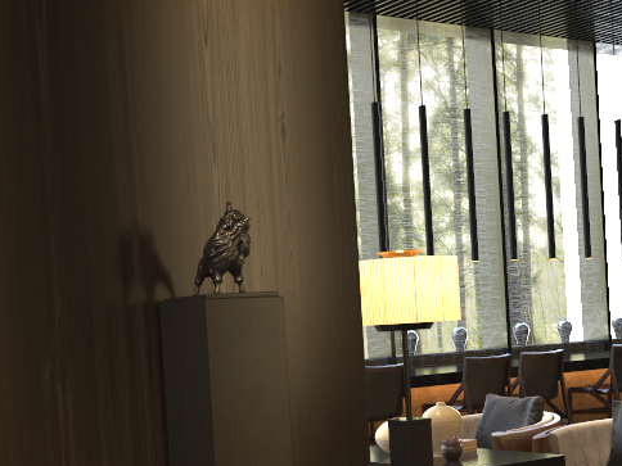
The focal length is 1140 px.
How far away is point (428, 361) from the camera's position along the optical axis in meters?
10.9

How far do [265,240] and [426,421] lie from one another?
882mm

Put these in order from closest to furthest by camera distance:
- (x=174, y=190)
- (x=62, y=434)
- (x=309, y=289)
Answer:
1. (x=62, y=434)
2. (x=174, y=190)
3. (x=309, y=289)

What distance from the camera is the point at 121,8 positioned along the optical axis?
312 cm

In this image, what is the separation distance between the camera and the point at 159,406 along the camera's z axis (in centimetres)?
306

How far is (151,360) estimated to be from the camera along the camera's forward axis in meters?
3.06

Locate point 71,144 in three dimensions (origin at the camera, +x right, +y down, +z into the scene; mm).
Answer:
(-629, -233, 2985)

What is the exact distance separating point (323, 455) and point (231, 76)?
1142mm

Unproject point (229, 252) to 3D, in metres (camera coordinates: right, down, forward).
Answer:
(-0.21, 0.05, 2.93)

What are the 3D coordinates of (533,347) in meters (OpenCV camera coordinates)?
(2.25, 1.17, 11.70)

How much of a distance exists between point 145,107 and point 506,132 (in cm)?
716

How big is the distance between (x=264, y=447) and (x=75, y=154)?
3.00 ft

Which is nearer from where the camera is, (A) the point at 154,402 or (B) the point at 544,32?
(A) the point at 154,402

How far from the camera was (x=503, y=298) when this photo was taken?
37.6 ft

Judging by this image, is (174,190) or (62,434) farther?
(174,190)

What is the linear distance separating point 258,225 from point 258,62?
0.47m

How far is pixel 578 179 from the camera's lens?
12.7 m

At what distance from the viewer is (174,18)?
322 centimetres

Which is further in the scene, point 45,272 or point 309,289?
point 309,289

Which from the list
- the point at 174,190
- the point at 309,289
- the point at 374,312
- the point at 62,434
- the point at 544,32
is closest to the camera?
the point at 62,434

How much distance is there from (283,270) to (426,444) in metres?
0.83

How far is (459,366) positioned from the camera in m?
9.80

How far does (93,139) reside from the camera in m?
3.03
